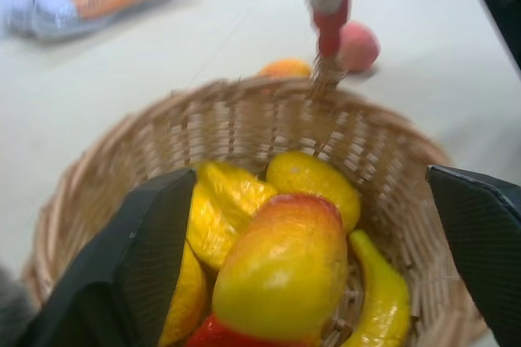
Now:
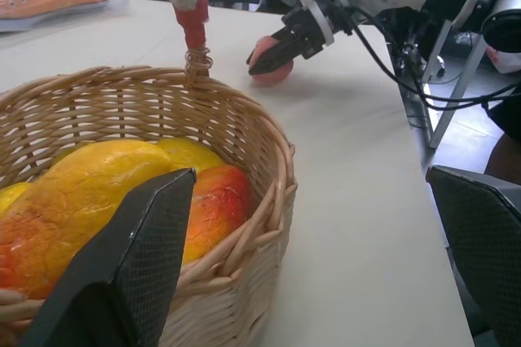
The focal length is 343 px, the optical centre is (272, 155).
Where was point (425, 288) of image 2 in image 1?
out of view
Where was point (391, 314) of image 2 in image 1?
out of view
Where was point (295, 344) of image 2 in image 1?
out of view
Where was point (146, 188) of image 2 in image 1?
on the gripper
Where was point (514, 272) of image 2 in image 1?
on the gripper
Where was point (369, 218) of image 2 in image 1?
hidden
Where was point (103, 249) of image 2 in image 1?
on the gripper
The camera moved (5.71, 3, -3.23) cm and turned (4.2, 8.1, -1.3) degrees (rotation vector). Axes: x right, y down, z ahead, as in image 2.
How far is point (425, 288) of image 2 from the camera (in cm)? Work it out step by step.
Same point in image 1: out of view, so can't triangulate
Depth by eye ≈ 24.1 cm
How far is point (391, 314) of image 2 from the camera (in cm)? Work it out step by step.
Same point in image 1: out of view, so can't triangulate
Depth by eye ≈ 22.2 cm
